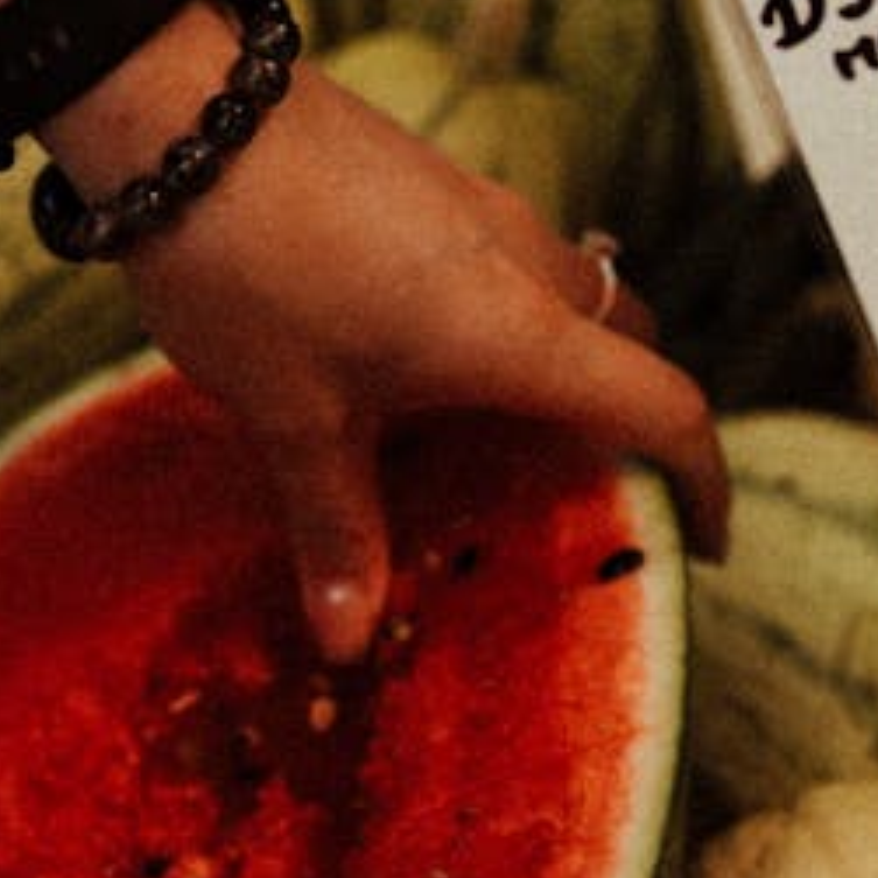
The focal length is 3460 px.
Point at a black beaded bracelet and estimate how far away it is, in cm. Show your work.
Location: (183, 152)
Edge pixels: (64, 257), (295, 19)
Size in the image = sqrt((295 - 64)^2 + (257 - 19)^2) = 332 px
Physical size ≈ 5.3 cm
Depth = focal length * physical size / size in the image = 3460 * 5.3 / 332 = 55.2 cm
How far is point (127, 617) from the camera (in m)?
0.65
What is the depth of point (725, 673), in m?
0.67
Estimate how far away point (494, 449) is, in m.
0.61
